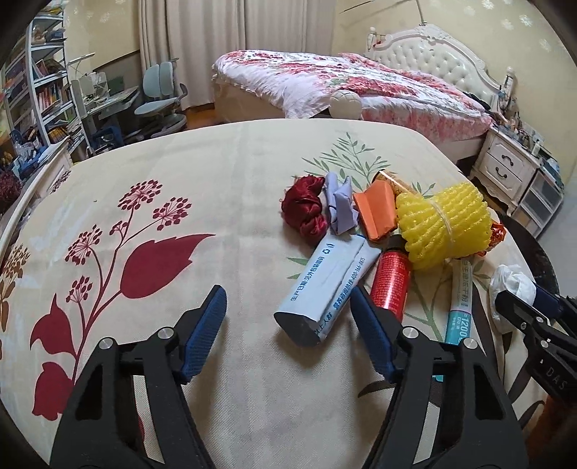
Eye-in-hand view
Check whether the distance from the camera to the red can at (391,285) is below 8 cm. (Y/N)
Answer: N
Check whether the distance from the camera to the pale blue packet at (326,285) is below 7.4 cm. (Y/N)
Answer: N
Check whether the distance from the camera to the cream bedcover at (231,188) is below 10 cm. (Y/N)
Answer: N
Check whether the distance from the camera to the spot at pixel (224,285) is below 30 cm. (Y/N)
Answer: Y
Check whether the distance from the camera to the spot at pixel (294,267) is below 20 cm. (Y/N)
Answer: Y
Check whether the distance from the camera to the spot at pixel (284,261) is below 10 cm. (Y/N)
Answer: N
